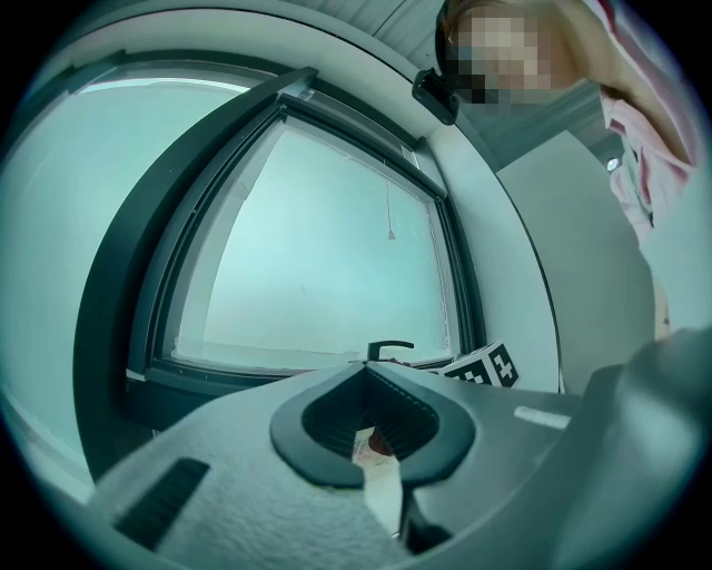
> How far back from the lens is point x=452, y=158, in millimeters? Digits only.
788
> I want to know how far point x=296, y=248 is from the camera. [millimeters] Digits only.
362
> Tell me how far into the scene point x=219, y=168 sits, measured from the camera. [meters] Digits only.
0.226
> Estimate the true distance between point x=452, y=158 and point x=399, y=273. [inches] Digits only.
34.1
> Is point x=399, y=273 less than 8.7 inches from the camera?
No
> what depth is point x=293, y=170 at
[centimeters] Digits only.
41.6
